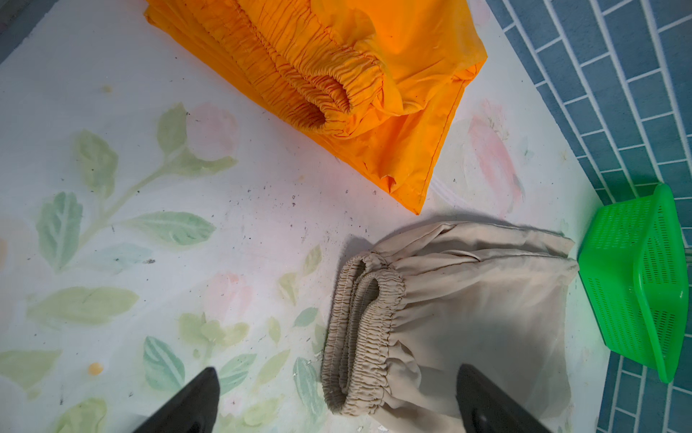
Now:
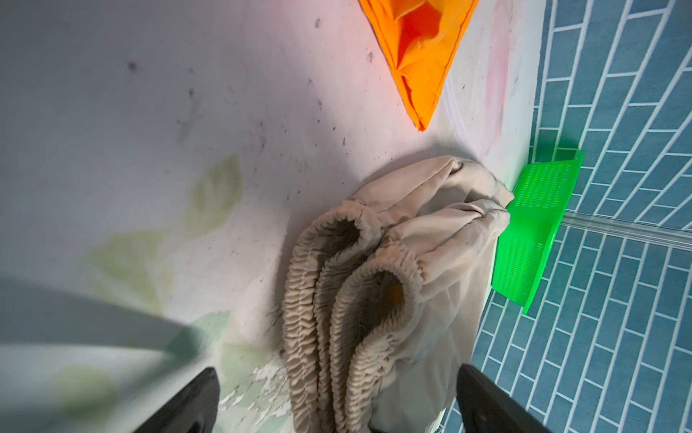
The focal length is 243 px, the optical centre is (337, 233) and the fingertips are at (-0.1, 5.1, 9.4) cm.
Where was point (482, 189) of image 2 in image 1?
[494, 239]
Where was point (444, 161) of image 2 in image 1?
[435, 225]
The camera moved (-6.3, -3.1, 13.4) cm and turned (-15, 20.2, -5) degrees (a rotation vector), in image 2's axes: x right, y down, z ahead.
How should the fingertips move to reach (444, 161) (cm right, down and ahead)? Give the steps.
In image 1: (435, 225)
Lens distortion: small
Without the rotation = (435, 225) rotated by (15, -20.2, 5) degrees = (349, 167)
Parallax in x = 349 - 444 = -95 px
Pixels from centre = 349 - 337 = 12 px
Depth = (focal length * move right - pixels from centre * move ahead) / parallax = (243 * (-6.3) - 12 * 13.4) / (-95) = (-1530.9 - 160.8) / (-95) = -1691.7 / (-95) = 17.8 cm
Right of the camera ~ 7.8 cm
Down from the camera ~ -4.9 cm
Offset = (right, down, depth) - fingertips = (7.8, -4.9, 17.8) - (-0.1, 5.1, 9.4) = (7.9, -10.0, 8.4) cm
Between the fingers? no
